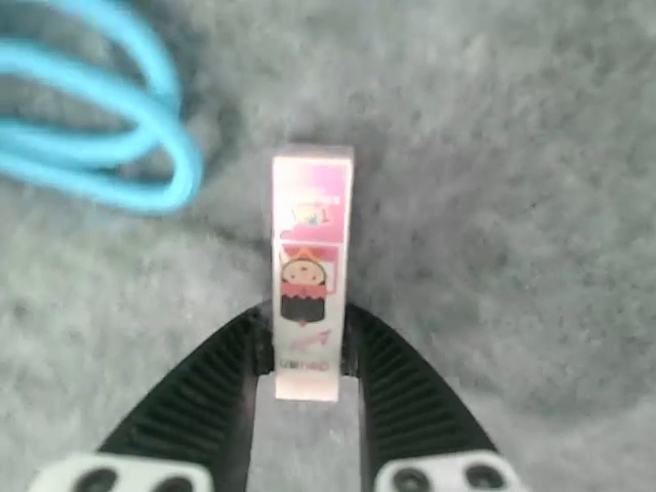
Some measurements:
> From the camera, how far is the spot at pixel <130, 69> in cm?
The depth of the spot at pixel <130, 69> is 9.6cm.
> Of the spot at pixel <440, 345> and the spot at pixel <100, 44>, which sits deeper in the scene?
Of the spot at pixel <440, 345> and the spot at pixel <100, 44>, the camera is farther from the spot at pixel <440, 345>.
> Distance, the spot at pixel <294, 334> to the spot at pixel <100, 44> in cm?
A straight line from the spot at pixel <294, 334> to the spot at pixel <100, 44> would be 7.5cm long.
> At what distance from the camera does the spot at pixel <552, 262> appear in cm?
Measured from the camera, the spot at pixel <552, 262> is 11.4cm away.
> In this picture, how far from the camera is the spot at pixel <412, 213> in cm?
The spot at pixel <412, 213> sits 10.9cm from the camera.
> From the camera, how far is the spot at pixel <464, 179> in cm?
The distance from the camera to the spot at pixel <464, 179> is 10.5cm.
